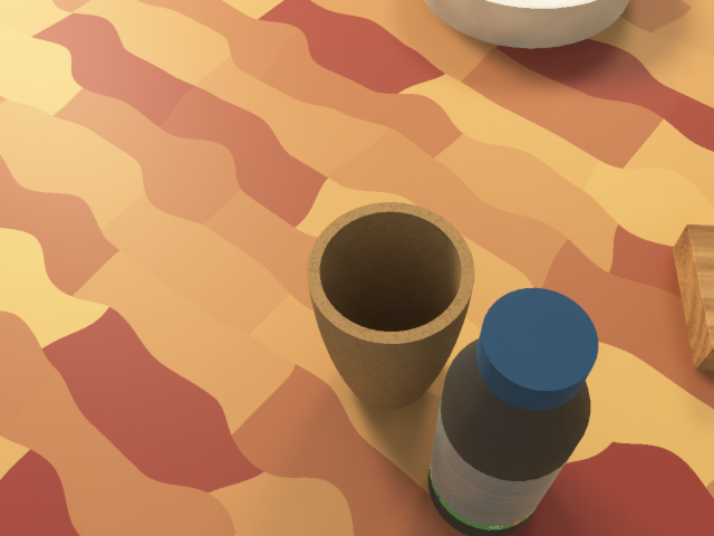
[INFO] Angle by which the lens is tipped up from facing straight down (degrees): 33
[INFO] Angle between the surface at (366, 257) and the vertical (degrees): 5
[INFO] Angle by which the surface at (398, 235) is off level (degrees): 88
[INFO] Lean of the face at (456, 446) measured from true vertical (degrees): 0
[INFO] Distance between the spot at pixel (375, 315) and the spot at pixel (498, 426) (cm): 12
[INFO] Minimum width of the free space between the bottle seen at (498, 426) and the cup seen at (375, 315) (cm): 1
